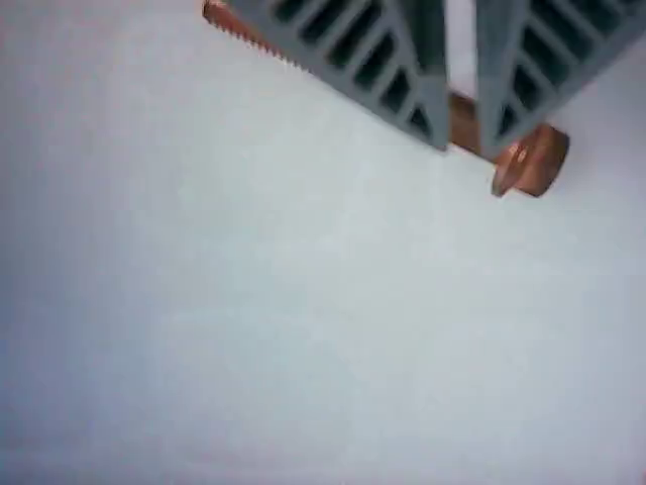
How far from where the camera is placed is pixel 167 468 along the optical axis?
0.576ft

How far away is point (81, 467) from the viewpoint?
0.581 ft

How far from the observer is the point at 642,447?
17.3cm

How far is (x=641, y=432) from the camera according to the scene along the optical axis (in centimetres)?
17.6

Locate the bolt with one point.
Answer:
(527, 161)
